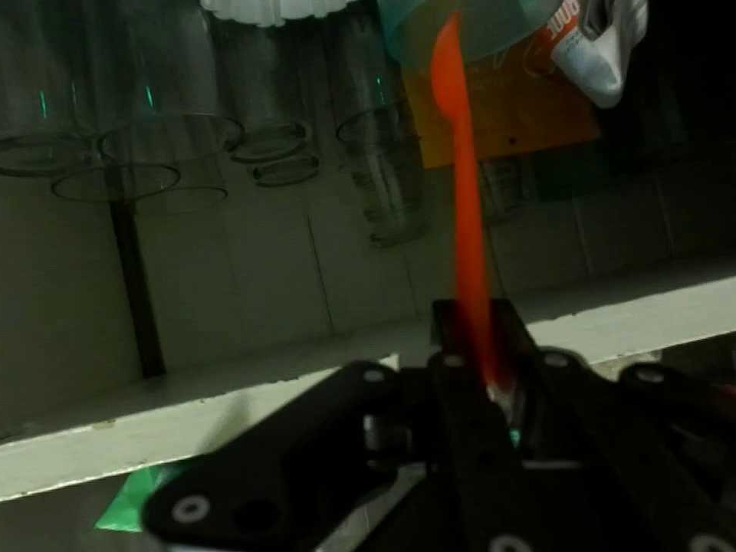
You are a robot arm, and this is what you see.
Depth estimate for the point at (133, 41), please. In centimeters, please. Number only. 32.7
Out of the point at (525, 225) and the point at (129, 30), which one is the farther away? point at (525, 225)
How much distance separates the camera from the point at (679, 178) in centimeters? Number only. 53.7
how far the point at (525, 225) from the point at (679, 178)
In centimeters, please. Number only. 15.6
